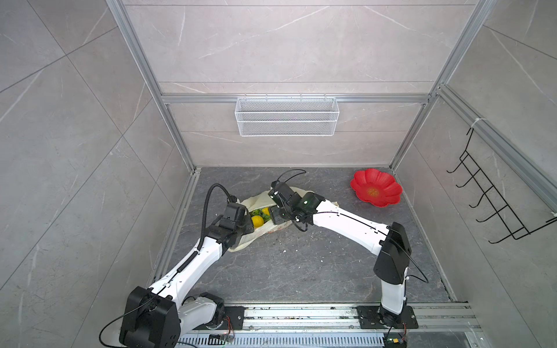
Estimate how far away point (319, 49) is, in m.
0.800
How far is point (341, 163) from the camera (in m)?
1.265
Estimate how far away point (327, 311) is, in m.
0.770
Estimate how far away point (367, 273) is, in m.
0.855
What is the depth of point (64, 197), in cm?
54.5
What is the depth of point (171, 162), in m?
1.033
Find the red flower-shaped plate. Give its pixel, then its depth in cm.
(374, 186), 114.5 cm
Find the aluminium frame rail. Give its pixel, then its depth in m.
(135, 43), 0.766 m
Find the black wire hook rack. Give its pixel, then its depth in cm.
(485, 187), 72.2 cm
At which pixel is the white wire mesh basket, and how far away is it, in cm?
(253, 119), 95.5 cm
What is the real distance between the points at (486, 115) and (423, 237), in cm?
56.7
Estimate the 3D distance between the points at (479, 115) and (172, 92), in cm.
119.2
